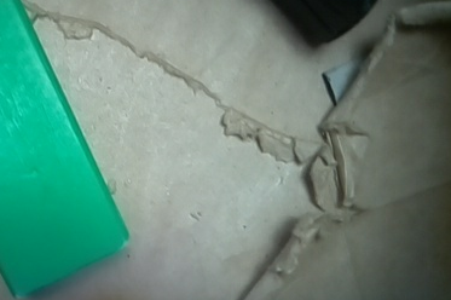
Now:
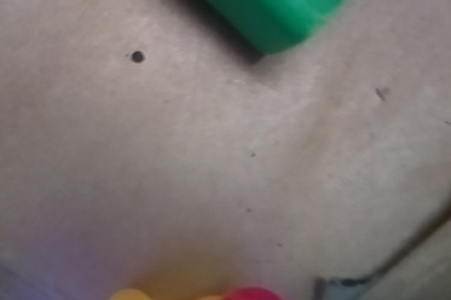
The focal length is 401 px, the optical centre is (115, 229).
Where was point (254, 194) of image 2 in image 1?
[126, 292]
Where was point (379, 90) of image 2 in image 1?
[192, 214]
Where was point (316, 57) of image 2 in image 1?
[148, 201]
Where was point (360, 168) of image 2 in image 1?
[191, 264]
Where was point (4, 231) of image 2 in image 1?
out of view
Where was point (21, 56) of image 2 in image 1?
out of view
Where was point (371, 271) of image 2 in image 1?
out of view
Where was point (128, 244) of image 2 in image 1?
out of view
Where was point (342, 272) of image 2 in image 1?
out of view
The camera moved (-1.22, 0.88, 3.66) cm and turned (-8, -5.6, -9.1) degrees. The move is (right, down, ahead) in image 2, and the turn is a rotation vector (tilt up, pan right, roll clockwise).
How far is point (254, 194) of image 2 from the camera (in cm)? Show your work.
Match in image 1: (126, 292)
Lens distortion: small
Corrected for the turn = (126, 292) rotated by (8, 5.6, 9.1) degrees = (159, 240)
Shift in x = 159 − 254 = -95 px
Pixels from centre = 159 − 115 = 44 px
Depth = (focal length × move right − pixels from centre × move ahead) ÷ shift = (401 × (-1.22) − 44 × 3.66) ÷ (-95) = (-489.22 − 161.04) ÷ (-95) = -650.26 ÷ (-95) = 6.8 cm
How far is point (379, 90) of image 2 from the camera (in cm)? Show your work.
Match in image 1: (192, 214)
Lens distortion: too large to triangulate
Depth ≈ 6.3 cm
